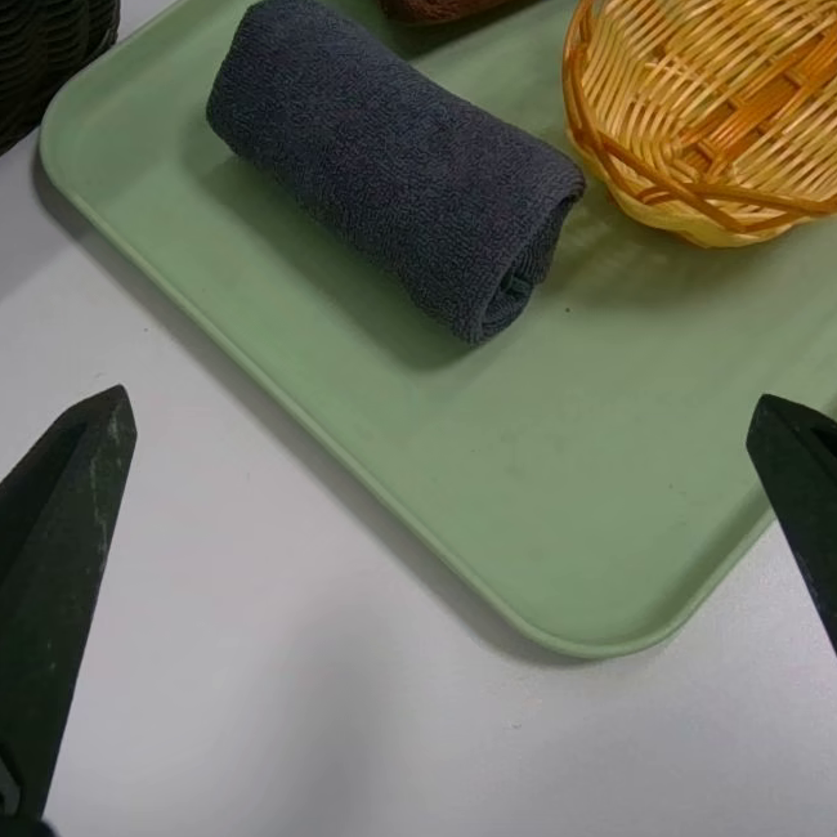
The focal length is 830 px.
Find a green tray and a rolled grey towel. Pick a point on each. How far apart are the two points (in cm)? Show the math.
Green tray: pixel (585, 493), depth: about 24.5 cm
Rolled grey towel: pixel (390, 159), depth: about 23.2 cm
Gap across the image: about 11.0 cm
Depth gap = 24.5 - 23.2 = 1.3 cm
Distance = sqrt(gap across the image^2 + depth gap^2) = sqrt(11.0^2 + 1.3^2) = 11.1 cm
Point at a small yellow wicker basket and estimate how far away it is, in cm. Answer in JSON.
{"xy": [789, 94], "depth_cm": 27.3}
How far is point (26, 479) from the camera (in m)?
0.099
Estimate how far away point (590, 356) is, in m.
0.259
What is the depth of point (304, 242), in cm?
27.7
